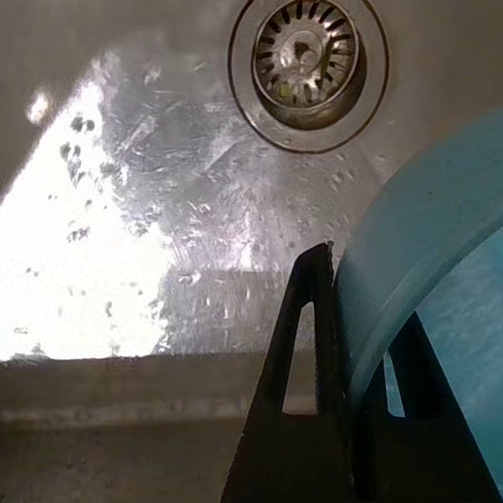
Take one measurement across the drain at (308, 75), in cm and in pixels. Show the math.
True size ≈ 11.1 cm
Opposite edges: (229, 75), (386, 75)
Size in pixels = 386 − 229 = 157 px
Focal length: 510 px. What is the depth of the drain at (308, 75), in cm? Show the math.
Depth = focal length × true size ÷ size in pixels = 510 × 11.1 ÷ 157 = 36.1 cm
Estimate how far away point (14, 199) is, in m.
0.315
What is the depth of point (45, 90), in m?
0.300
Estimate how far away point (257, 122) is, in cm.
34.4
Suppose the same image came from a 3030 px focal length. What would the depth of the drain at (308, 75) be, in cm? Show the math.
Depth = focal length × true size ÷ size in pixels = 3030 × 11.1 ÷ 157 = 214.2 cm
